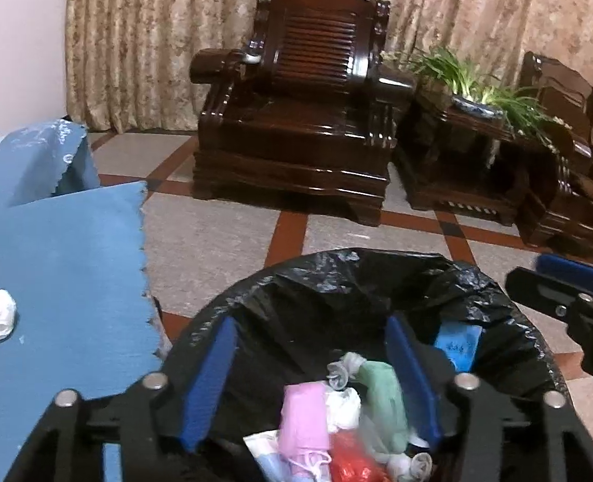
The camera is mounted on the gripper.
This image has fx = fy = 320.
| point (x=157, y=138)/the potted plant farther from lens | Point (x=157, y=138) |
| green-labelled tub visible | No |
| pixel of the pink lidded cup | Not visible |
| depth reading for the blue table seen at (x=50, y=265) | 11.7 inches |
